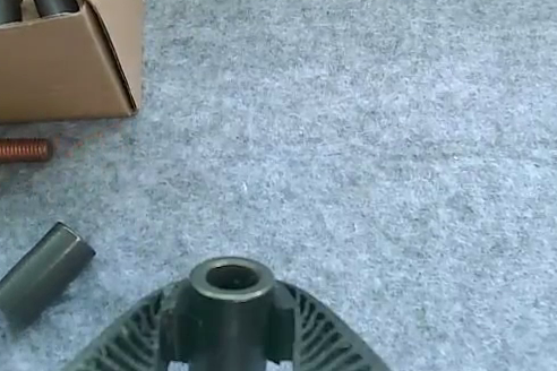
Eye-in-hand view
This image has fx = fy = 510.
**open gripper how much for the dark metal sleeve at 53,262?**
18 millimetres

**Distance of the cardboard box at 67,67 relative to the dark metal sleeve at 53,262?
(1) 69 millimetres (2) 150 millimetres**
(1)

